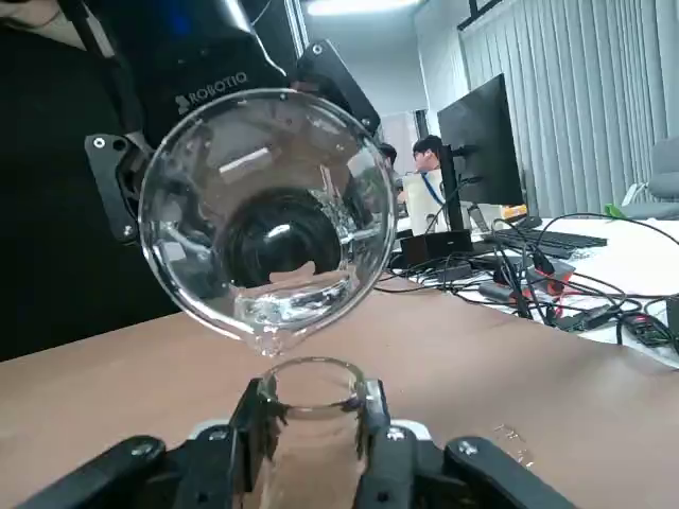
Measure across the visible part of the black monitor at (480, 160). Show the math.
Physical size: about 31.9 cm
Edge pixels: (470, 92), (488, 204)
Size in the image = sqrt((488 - 470)^2 + (204 - 92)^2) = 113 px
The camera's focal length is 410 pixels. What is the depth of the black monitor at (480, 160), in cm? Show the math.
Depth = focal length * physical size / size in the image = 410 * 31.9 / 113 = 115.7 cm
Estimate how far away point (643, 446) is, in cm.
34.8
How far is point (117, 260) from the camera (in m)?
1.24
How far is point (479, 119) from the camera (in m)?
1.12
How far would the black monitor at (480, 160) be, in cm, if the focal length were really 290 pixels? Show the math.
Depth = focal length * physical size / size in the image = 290 * 31.9 / 113 = 81.9 cm
